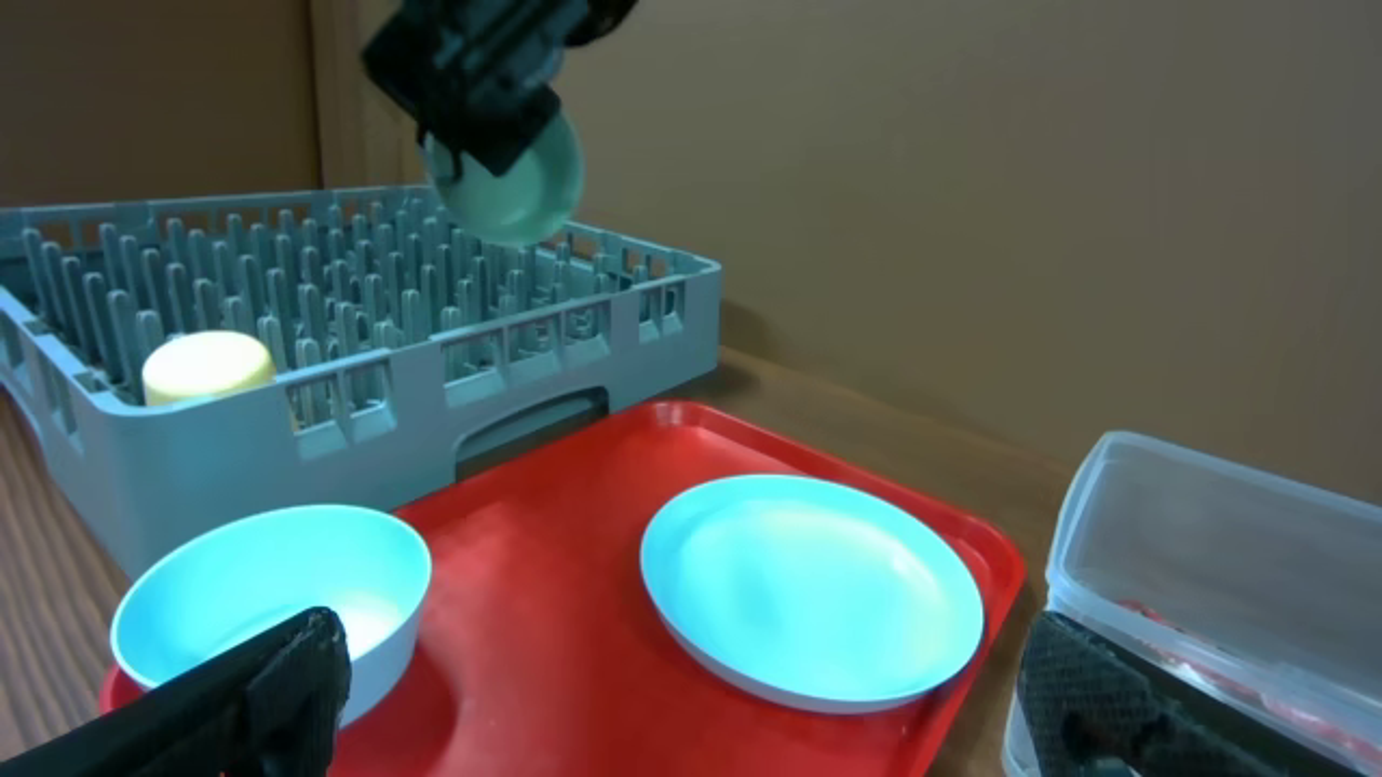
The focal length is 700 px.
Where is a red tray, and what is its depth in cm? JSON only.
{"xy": [553, 687], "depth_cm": 31.8}
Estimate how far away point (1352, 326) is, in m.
0.447
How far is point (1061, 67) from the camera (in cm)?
50.4
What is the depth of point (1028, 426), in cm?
58.6
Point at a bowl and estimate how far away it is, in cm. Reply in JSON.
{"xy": [337, 557], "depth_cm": 34.4}
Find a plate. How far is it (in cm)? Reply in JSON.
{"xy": [813, 594], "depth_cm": 38.8}
